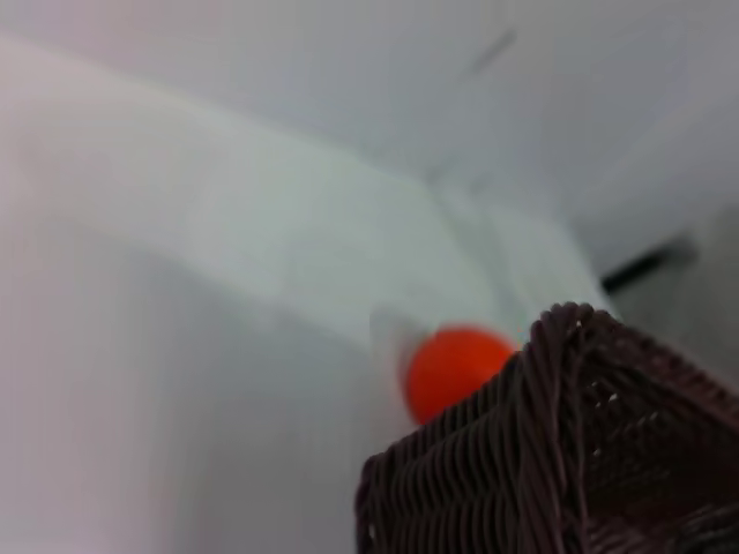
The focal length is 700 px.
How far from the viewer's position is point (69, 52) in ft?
1.32

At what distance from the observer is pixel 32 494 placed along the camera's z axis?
26.2cm

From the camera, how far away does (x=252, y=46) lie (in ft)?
1.44

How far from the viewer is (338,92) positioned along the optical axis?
498 millimetres

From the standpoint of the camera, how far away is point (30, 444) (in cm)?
27.1

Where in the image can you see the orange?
[452, 369]

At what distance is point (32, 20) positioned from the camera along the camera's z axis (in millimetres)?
377

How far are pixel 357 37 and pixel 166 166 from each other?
15.3 centimetres

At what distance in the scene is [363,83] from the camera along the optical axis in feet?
1.64

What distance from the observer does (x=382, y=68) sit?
0.49 metres

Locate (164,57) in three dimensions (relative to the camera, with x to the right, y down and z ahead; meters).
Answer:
(-0.118, -0.134, 0.425)

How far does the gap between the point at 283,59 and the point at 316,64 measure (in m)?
0.03

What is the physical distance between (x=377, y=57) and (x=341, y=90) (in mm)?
35

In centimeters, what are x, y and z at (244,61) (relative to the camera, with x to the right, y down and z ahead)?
(-7.4, -13.8, 44.7)

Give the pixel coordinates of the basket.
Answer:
(567,462)
